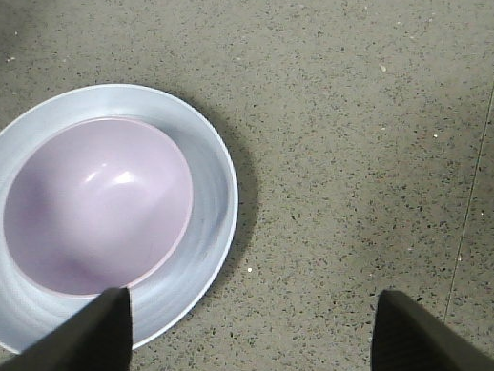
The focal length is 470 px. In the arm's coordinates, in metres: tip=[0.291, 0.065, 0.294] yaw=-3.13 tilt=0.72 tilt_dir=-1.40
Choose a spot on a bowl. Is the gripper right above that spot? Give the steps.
Bowl: pixel (98, 205)
Spot straight below the gripper: (293, 355)
Offset right in the image: about -0.156 m
Offset up in the image: about 0.115 m
Image right, in the arm's axes = (cos(yaw), sin(yaw)) = (cos(-3.13), sin(-3.13)) = (-1.000, -0.012)
Image up, in the arm's axes = (-sin(yaw), cos(yaw)) = (0.012, -1.000)
Move = offset right * image right + offset up * image up = -0.156 * (-1.000, -0.012) + 0.115 * (0.012, -1.000) = (0.157, -0.113) m
Goal = tip + move = (0.291, 0.065) + (0.157, -0.113) = (0.448, -0.048) m
Length of the move = sqrt(0.157^2 + (-0.113)^2) = 0.193 m
Lined up (within 0.02 m)? 0.193 >= 0.02, so no
